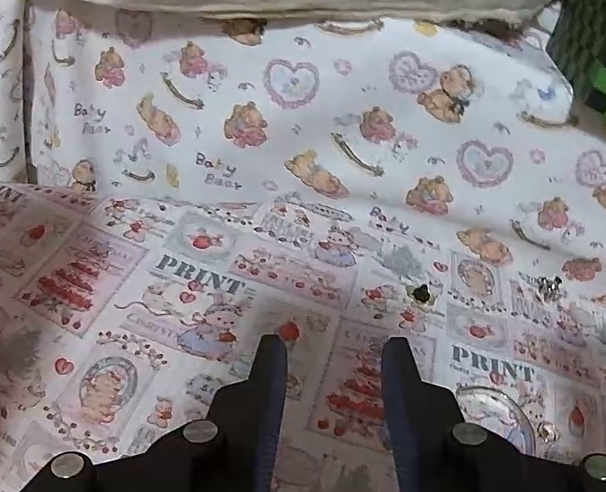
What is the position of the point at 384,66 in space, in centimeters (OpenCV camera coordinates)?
(4.7, -10.6, 24.3)

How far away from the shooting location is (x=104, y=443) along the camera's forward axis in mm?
166

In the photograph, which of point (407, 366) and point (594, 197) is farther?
point (594, 197)

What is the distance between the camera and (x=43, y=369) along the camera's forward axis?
7.26 inches

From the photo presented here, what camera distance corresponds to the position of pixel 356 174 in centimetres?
29.4

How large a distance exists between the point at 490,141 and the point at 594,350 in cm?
16.5

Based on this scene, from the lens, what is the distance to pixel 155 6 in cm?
23.1

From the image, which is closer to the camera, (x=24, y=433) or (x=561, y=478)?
(x=561, y=478)

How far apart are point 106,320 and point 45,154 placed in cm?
21.9

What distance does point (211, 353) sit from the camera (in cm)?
21.1

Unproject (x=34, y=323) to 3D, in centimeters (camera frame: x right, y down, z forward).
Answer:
(-14.4, 4.2, 20.3)

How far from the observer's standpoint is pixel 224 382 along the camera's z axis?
0.199 meters

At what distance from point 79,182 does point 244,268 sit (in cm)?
18.7

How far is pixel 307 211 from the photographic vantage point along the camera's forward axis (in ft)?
1.027

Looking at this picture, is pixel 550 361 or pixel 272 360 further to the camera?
pixel 550 361

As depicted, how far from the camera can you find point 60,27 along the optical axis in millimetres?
278

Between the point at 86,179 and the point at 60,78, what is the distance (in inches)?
3.48

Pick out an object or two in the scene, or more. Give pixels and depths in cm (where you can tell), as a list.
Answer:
- thin silver necklace [498,406]
- bed sheet [203,287]: 24.5 cm
- small dark earring [423,292]: 26.5 cm
